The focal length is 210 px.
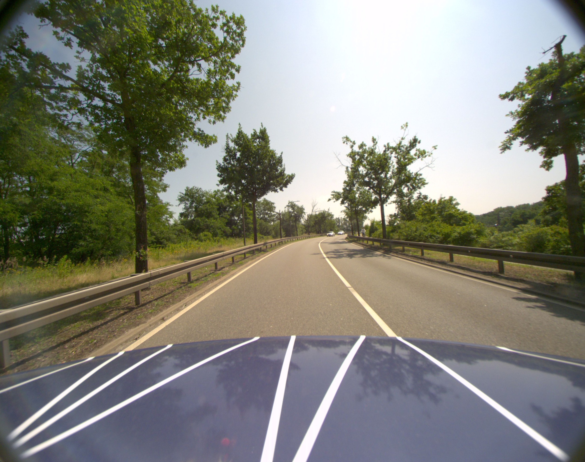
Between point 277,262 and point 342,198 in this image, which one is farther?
point 342,198

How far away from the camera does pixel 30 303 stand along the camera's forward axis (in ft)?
18.4

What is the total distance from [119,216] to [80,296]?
31.9ft

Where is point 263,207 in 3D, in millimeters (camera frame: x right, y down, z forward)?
(-10336, -8791, 69410)

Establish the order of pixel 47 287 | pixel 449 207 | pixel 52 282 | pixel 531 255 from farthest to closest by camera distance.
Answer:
pixel 449 207
pixel 531 255
pixel 52 282
pixel 47 287

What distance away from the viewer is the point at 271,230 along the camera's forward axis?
56334 mm

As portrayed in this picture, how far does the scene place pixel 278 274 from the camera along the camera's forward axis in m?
8.04

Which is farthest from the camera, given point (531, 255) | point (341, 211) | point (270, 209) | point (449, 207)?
point (270, 209)

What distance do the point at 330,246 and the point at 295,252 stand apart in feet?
18.8

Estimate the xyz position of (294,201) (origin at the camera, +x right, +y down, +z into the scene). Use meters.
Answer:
(0.11, -6.38, 41.56)

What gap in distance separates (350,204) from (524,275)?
23.6 m

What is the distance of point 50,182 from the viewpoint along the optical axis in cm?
1254

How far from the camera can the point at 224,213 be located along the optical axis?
42.9 metres

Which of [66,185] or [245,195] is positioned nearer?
[66,185]

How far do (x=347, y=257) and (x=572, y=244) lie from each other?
26.8ft

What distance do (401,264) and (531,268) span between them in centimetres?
477

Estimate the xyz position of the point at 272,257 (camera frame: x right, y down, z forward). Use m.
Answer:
(-1.37, 1.58, 13.24)

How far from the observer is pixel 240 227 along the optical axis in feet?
137

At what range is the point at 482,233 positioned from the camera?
1161 centimetres

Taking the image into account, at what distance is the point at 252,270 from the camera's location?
9.17 meters

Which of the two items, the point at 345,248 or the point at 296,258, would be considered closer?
the point at 296,258

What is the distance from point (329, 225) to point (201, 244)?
2409 inches

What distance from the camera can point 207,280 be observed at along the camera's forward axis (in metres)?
6.93
